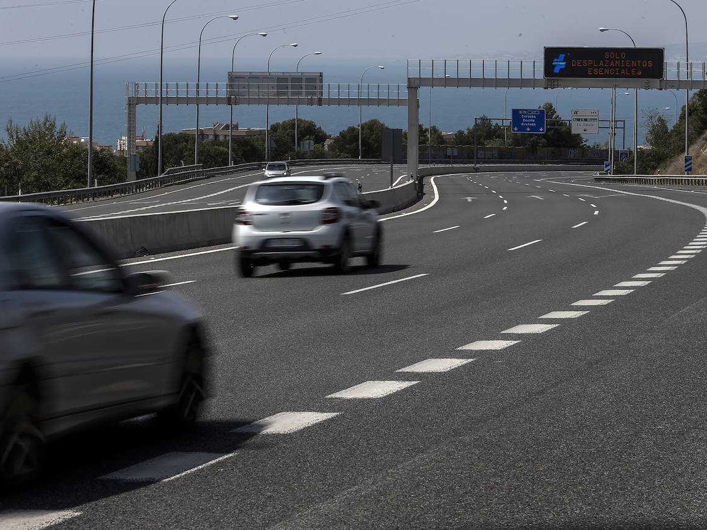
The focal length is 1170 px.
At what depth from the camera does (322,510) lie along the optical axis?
211 inches

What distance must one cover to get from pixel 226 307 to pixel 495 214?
2632cm

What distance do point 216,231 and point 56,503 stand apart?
21.9 m

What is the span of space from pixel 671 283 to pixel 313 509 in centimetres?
1216

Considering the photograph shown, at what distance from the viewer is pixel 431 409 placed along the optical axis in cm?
780

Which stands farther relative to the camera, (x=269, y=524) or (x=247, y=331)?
(x=247, y=331)

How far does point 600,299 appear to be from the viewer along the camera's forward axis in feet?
48.4

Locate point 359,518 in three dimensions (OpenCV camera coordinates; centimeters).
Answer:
(2, 113, 522)

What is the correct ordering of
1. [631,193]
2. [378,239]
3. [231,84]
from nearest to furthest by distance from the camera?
[378,239]
[631,193]
[231,84]

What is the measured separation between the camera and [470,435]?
22.8 feet

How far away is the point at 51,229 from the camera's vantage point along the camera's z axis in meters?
6.18

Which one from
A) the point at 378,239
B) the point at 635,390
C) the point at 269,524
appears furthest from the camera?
the point at 378,239

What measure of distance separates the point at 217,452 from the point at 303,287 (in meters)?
10.4

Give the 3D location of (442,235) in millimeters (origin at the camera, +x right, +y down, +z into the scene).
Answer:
(2180, -719, 28806)

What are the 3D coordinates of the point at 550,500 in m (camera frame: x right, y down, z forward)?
(0.92, 1.11, 5.48)

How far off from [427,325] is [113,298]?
6408 mm

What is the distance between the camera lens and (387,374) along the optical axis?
9.25 m

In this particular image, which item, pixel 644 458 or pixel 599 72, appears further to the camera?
pixel 599 72

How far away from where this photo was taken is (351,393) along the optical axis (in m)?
8.41

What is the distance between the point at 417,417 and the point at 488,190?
59.6 meters

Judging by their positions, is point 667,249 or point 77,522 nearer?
point 77,522

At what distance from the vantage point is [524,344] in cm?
1097

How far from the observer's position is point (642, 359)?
389 inches
